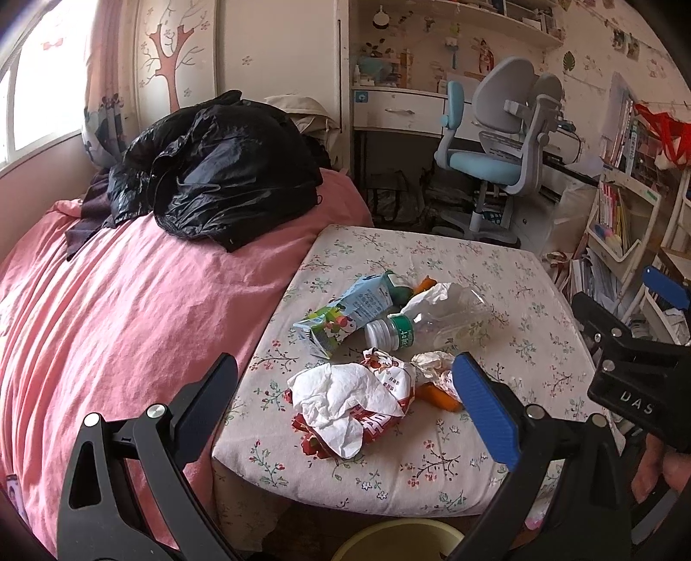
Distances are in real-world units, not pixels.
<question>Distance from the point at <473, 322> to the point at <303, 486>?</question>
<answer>26.6 cm</answer>
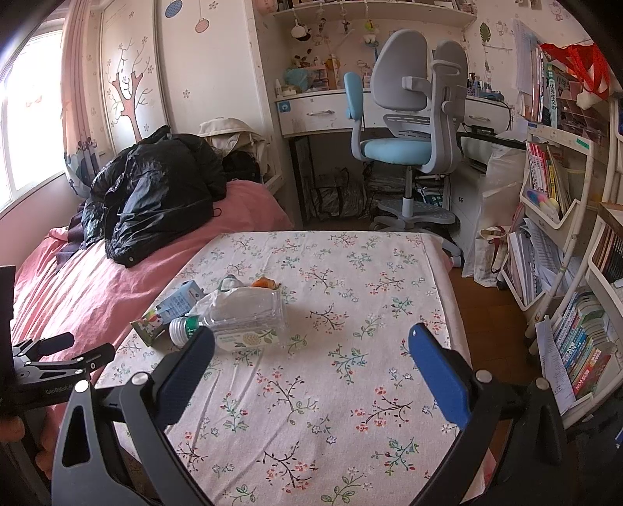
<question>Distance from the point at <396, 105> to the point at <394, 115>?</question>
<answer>4.4 cm</answer>
